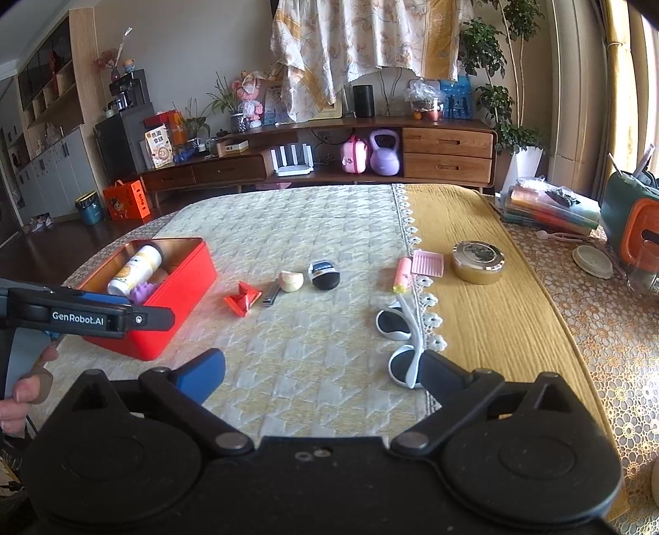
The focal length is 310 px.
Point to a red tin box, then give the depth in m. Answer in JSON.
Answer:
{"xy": [185, 283], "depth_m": 0.366}

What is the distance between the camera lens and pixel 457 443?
0.052m

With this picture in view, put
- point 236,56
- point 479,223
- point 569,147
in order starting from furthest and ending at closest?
point 236,56
point 569,147
point 479,223

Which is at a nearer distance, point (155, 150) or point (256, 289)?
point (256, 289)

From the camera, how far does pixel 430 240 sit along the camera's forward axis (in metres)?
0.455

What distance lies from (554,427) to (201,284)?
417mm

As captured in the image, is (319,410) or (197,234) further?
(197,234)

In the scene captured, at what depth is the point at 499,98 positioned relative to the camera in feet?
4.155

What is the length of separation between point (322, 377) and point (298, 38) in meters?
1.926

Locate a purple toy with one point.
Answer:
[142, 293]

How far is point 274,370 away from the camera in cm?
29.2

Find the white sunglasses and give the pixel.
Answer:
[414,337]

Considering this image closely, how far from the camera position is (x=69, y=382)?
0.286 metres

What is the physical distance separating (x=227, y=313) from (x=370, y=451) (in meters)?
0.340

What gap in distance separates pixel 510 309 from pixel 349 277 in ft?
0.688

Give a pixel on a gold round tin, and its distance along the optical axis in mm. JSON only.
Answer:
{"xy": [477, 261], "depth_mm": 360}

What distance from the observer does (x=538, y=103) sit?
1.196m

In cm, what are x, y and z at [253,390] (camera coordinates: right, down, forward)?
(-6.6, 10.4, 27.3)

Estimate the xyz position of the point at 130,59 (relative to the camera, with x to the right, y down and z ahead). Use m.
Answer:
(-1.614, -1.846, 1.665)

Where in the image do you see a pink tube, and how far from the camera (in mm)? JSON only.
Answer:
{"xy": [401, 273], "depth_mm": 369}

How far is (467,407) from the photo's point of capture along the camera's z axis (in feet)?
0.217

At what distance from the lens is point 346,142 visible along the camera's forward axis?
5.315 ft
